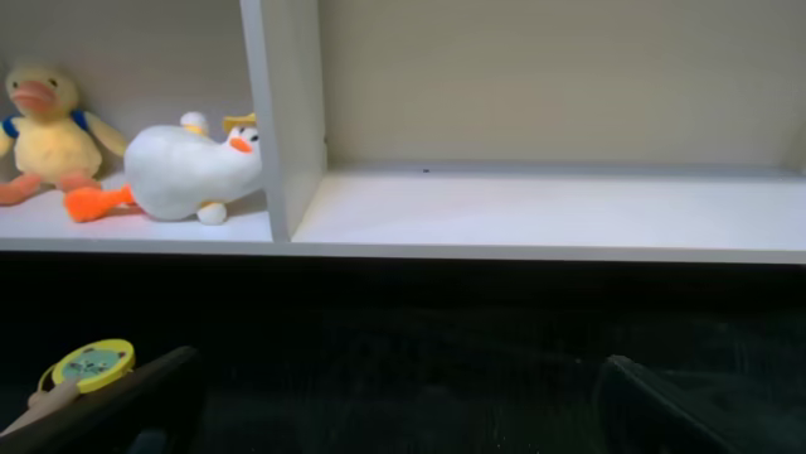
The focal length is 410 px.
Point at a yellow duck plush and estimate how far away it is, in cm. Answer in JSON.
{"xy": [52, 128], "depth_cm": 36.4}
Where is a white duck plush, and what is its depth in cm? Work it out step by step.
Location: (192, 174)
Opposite edges: (162, 219), (164, 127)
Apparent size = sqrt((164 - 162)^2 + (219 - 127)^2) = 92 px
True size: about 7.1 cm
Depth = focal length * true size / apparent size = 410 * 7.1 / 92 = 31.6 cm
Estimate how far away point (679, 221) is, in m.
0.353
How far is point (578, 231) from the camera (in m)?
0.334
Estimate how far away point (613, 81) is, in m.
0.435
